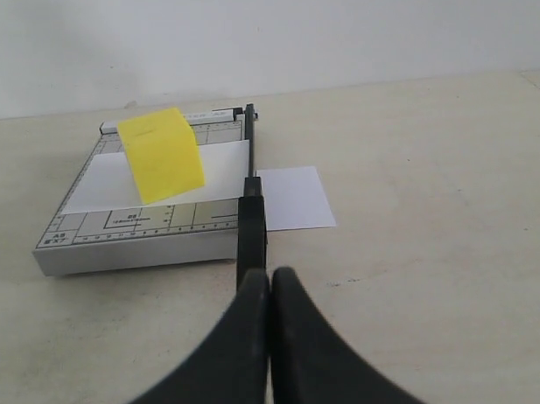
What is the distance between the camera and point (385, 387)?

Around 6.7 centimetres.

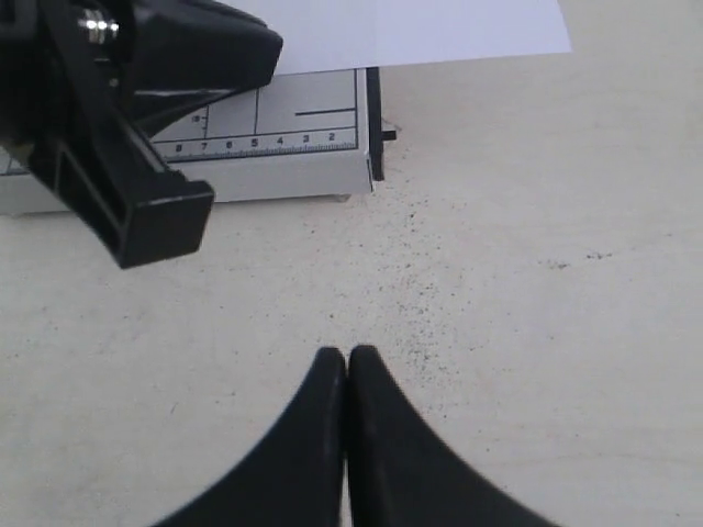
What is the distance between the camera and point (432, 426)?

Around 19.8 centimetres.

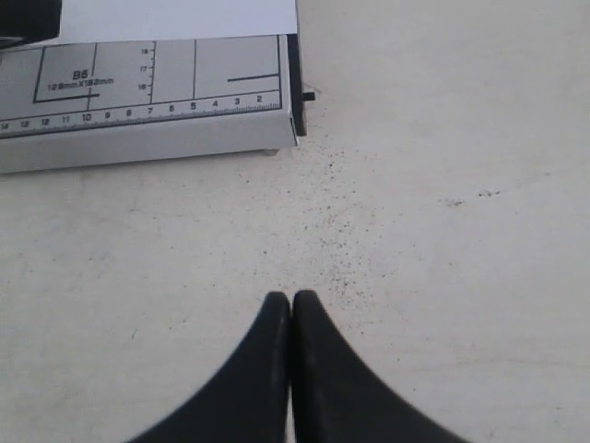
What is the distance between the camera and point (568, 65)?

Around 23.0 centimetres.

